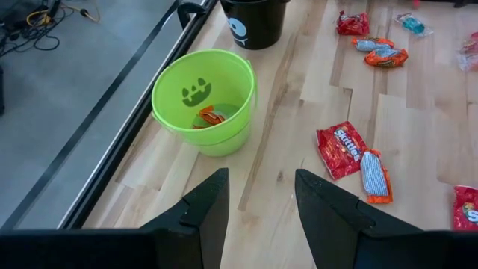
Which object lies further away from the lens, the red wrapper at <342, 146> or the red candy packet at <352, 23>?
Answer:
The red candy packet.
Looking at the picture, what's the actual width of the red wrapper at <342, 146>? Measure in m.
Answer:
0.07m.
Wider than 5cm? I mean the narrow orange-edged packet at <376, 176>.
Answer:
No.
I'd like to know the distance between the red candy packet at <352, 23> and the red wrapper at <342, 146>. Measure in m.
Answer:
0.29m.
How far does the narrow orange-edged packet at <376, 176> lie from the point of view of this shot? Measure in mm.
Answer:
338mm.
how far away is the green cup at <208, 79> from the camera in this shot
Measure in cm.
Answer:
42cm.
